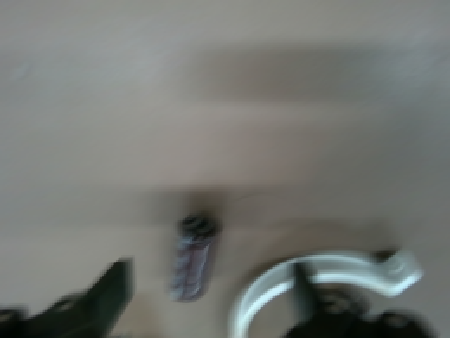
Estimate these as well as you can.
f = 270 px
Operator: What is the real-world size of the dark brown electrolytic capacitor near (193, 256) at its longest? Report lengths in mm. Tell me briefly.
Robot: Roughly 67 millimeters.
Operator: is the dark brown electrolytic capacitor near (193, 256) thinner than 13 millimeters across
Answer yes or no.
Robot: no
